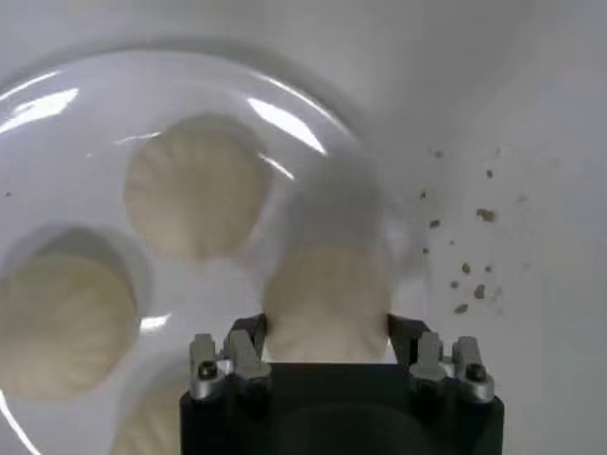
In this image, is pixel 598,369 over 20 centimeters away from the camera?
Yes.
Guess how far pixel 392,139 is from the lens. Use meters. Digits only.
0.310
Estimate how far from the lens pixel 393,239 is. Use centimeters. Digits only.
30.6
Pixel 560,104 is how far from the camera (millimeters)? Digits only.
334
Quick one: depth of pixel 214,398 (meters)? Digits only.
0.141
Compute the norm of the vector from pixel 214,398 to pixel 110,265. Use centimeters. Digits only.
16.7
